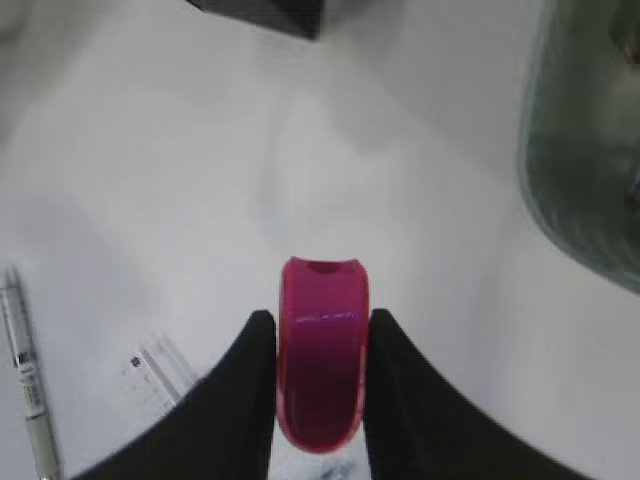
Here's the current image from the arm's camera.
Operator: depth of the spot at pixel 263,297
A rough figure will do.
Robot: 279 millimetres.
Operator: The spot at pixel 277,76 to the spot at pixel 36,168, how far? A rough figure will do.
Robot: 173 millimetres.
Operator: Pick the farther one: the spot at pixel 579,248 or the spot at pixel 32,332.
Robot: The spot at pixel 32,332.
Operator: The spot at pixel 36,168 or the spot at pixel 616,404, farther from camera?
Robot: The spot at pixel 36,168.
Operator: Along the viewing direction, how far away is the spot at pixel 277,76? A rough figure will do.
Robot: 268 millimetres.
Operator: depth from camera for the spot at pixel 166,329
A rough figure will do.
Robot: 298 millimetres.
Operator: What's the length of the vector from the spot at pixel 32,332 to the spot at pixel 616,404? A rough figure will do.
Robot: 342 millimetres.
